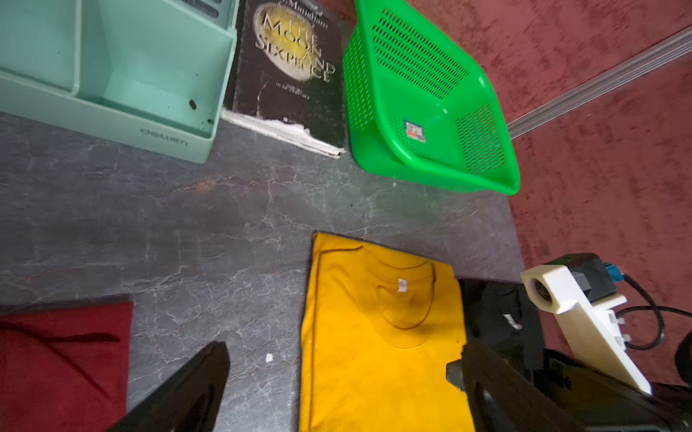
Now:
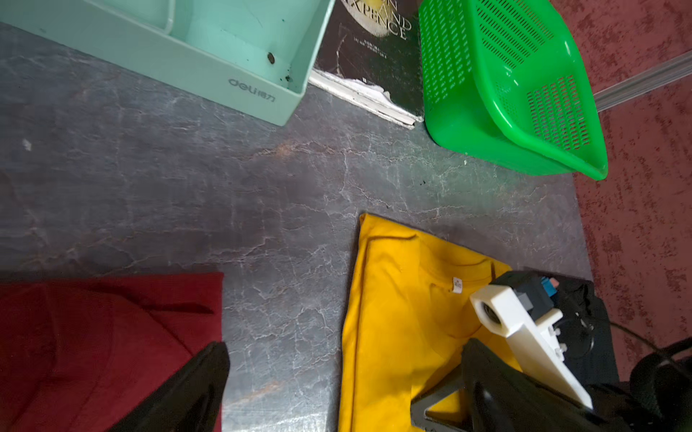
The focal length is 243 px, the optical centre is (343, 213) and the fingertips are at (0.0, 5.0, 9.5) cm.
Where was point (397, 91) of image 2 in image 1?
[319, 127]
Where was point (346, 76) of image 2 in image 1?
[266, 118]
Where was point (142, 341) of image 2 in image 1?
[38, 373]
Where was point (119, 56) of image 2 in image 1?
[30, 113]
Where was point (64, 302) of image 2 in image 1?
out of view
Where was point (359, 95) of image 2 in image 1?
[281, 132]
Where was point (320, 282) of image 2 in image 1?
[239, 304]
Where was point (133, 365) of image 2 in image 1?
[28, 396]
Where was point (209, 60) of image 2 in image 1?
[116, 115]
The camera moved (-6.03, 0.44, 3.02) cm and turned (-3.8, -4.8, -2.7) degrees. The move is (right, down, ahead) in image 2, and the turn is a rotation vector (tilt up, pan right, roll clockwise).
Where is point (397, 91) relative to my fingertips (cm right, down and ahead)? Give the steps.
Match in image 1: (319, 127)
Lens distortion: small
Corrected for the turn = (319, 127) rotated by (3.8, 4.8, 2.7) degrees = (344, 108)
Parallax in x = 344 - 397 = -53 px
Pixels from centre = 344 - 343 = 1 px
Depth = (focal length × move right - pixels from centre × move ahead) / parallax = (243 × (-6.03) - 1 × 3.02) / (-53) = (-1465.29 - 3.02) / (-53) = -1468.31 / (-53) = 27.7 cm
Right of the camera ≈ 6.2 cm
Down from the camera ≈ -13.0 cm
Offset = (right, down, depth) - fingertips = (6.2, -13.0, 27.7) - (0.0, 5.0, 9.5) = (6.2, -18.0, 18.2) cm
Between the fingers? no
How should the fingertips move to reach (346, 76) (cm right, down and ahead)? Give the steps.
Match in image 1: (266, 118)
Lens distortion: small
Corrected for the turn = (266, 118) rotated by (3.8, 4.8, 2.7) degrees = (291, 98)
Parallax in x = 291 - 346 = -55 px
Pixels from centre = 291 - 343 = -52 px
Depth = (focal length × move right - pixels from centre × move ahead) / parallax = (243 × (-6.03) - (-52) × 3.02) / (-55) = (-1465.29 - (-157.04)) / (-55) = -1308.25 / (-55) = 23.8 cm
Right of the camera ≈ 0.3 cm
Down from the camera ≈ -12.6 cm
Offset = (right, down, depth) - fingertips = (0.3, -12.6, 23.8) - (0.0, 5.0, 9.5) = (0.3, -17.6, 14.3) cm
Between the fingers? no
